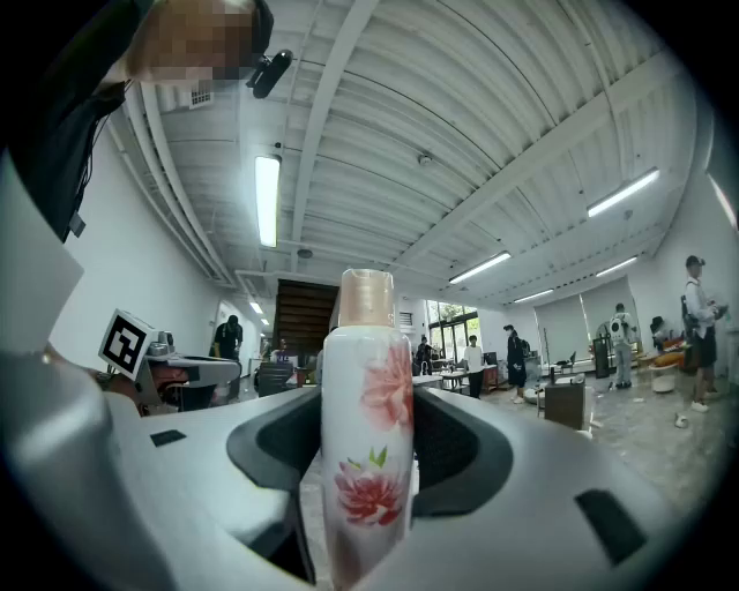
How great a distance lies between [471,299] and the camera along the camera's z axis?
4743 mm

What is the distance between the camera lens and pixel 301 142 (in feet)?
3.672

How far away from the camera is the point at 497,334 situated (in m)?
5.247

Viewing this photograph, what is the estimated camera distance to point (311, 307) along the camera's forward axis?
3.888 m

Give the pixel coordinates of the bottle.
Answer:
(367, 427)

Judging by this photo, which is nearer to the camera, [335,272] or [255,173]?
[255,173]

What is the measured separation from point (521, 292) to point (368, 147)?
5.229 m

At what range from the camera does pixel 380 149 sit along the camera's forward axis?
1.236 meters

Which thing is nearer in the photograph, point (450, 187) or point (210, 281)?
point (450, 187)

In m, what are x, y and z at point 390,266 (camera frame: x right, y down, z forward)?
(0.361, -0.557, 3.080)

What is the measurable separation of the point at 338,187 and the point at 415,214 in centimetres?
95.0

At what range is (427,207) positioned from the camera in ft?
6.110

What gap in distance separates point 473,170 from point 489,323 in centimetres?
575.1

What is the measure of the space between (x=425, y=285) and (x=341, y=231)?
101.80 inches

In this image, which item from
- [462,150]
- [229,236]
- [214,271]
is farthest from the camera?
[214,271]

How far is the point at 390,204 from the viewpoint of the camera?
1.842 meters

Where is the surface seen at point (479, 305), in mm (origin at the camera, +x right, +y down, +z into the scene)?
(3276, 245, 4748)

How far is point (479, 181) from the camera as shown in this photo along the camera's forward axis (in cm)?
144.1
